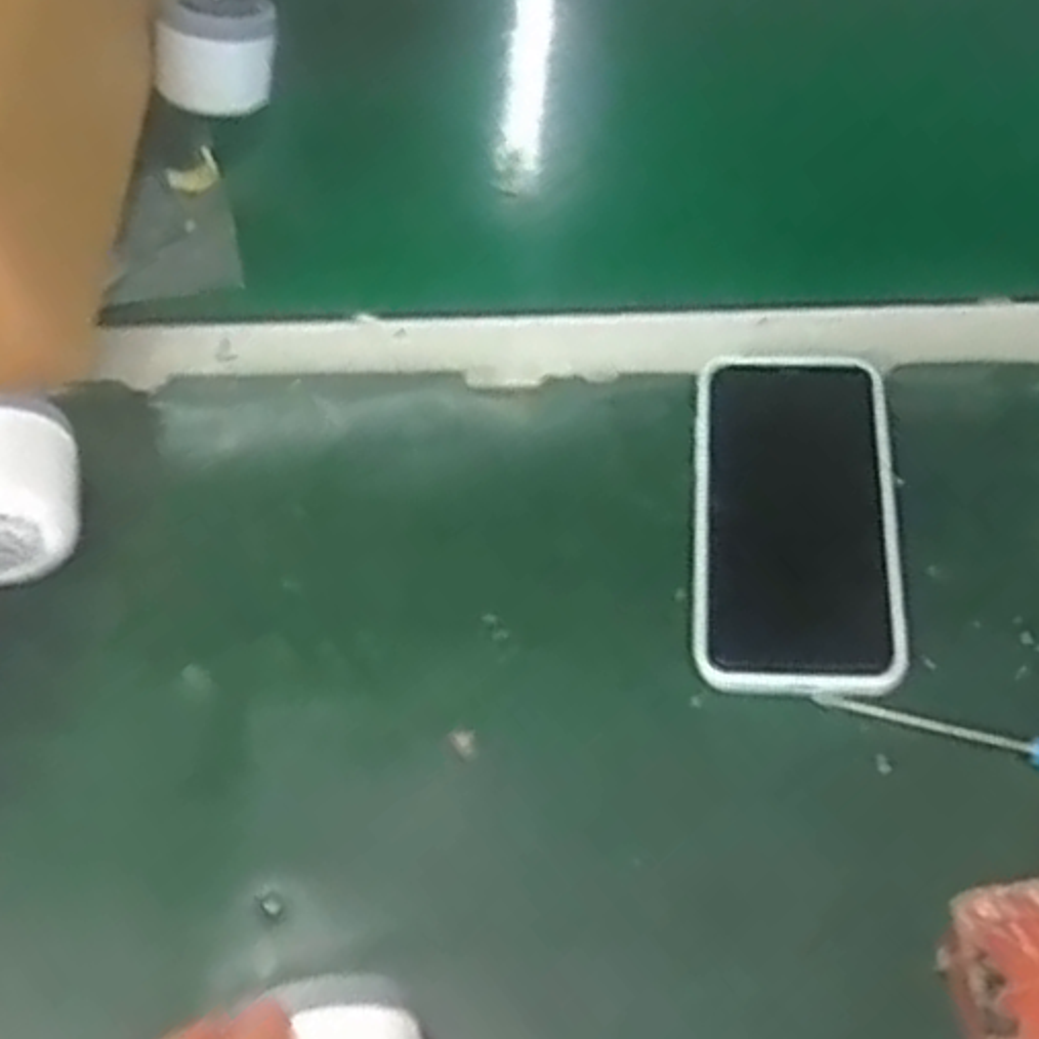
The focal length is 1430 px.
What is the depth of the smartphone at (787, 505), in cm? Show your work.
Edges: (800, 356), (800, 694)
True size across the line of sight ≈ 12.8 cm
Size in the image = 694 - 356 = 338 px
Depth = focal length · true size / size in the image = 1430 · 12.8 / 338 = 54.2 cm
